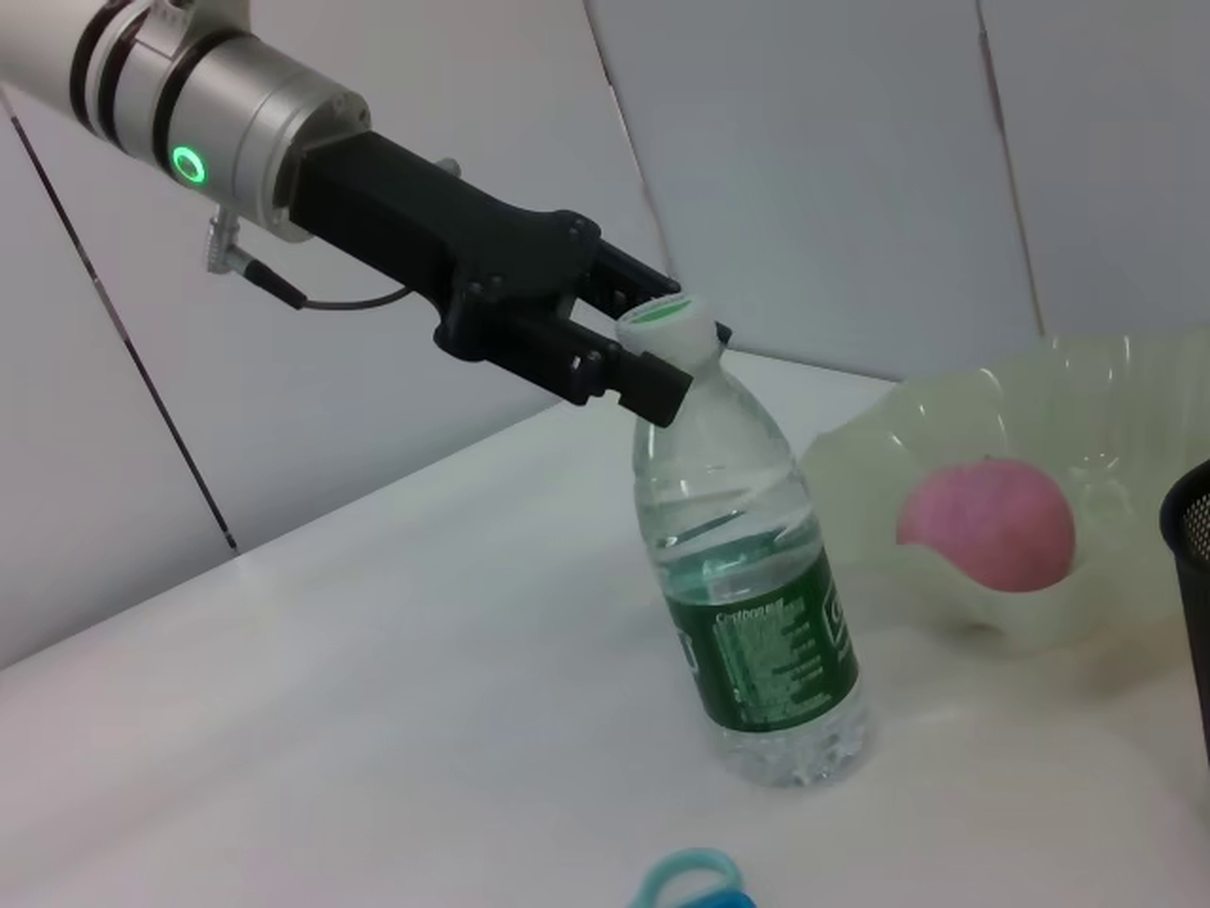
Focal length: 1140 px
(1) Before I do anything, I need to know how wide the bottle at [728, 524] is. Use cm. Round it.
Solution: About 6 centimetres across.
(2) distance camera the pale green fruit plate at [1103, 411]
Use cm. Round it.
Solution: It's about 54 centimetres away.
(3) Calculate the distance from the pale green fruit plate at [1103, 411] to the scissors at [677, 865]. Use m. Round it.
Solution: Approximately 0.30 metres.
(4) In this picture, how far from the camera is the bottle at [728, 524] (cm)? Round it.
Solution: Maybe 38 centimetres.
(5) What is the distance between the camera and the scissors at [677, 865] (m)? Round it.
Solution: 0.40 metres, roughly.
